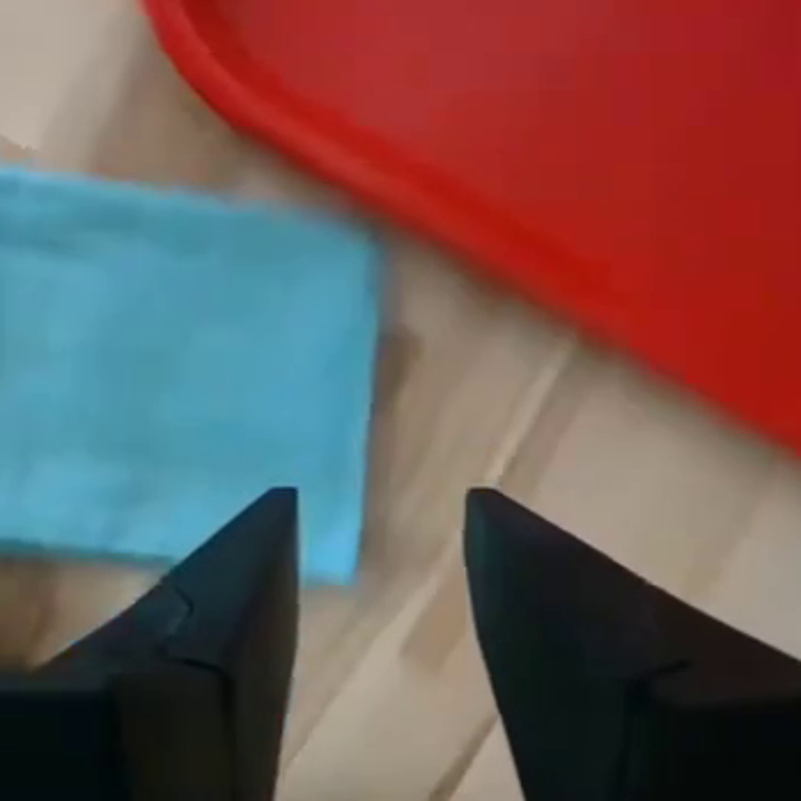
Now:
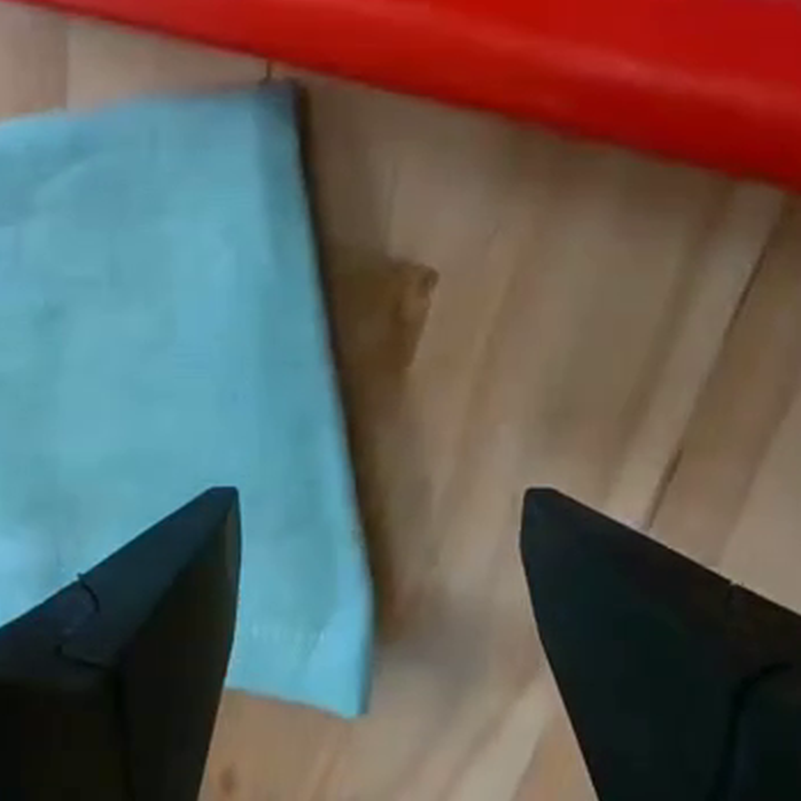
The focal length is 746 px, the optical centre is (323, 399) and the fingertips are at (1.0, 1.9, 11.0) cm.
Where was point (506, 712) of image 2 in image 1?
[409, 596]
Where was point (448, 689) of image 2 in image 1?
[380, 580]
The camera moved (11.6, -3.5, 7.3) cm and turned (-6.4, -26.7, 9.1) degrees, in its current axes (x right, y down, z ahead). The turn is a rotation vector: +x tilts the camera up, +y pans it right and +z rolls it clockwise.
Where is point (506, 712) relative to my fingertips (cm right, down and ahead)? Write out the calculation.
Same point in image 1: (409, 596)
Lens distortion: small
Without the rotation = (409, 596) rotated by (6.4, 26.7, -9.1) degrees = (835, 488)
Disparity in x = 835 - 506 = 329 px
Pixels from centre = 835 - 323 = 512 px
Depth = (focal length · move right - pixels from centre · move ahead) / disparity = (746 · 11.6 - 512 · 7.3) / 329 = (8653.6 - 3737.6) / 329 = 4916 / 329 = 14.9 cm
Right of the camera = (x - centre x) · depth / focal length = (506 - 323) · 14.9 / 746 = 3.7 cm
Down from the camera = (y - centre y) · depth / focal length = (712 - 399) · 14.9 / 746 = 6.3 cm
From the fingertips = (right, down, depth) - fingertips = (3.7, 6.3, 14.9) - (1.0, 1.9, 11.0) = (2.7, 4.4, 3.9) cm
Would closing now pinch that exact spot? no
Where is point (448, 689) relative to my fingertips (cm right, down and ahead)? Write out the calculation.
Same point in image 1: (380, 580)
Lens distortion: small
Without the rotation = (380, 580) rotated by (6.4, 26.7, -9.1) degrees = (793, 472)
Disparity in x = 793 - 448 = 345 px
Pixels from centre = 793 - 323 = 470 px
Depth = (focal length · move right - pixels from centre · move ahead) / disparity = (746 · 11.6 - 470 · 7.3) / 345 = (8653.6 - 3431) / 345 = 5222.6 / 345 = 15.1 cm
Right of the camera = (x - centre x) · depth / focal length = (448 - 323) · 15.1 / 746 = 2.5 cm
Down from the camera = (y - centre y) · depth / focal length = (689 - 399) · 15.1 / 746 = 5.9 cm
From the fingertips = (right, down, depth) - fingertips = (2.5, 5.9, 15.1) - (1.0, 1.9, 11.0) = (1.5, 4.0, 4.1) cm
Would closing now pinch that exact spot? no
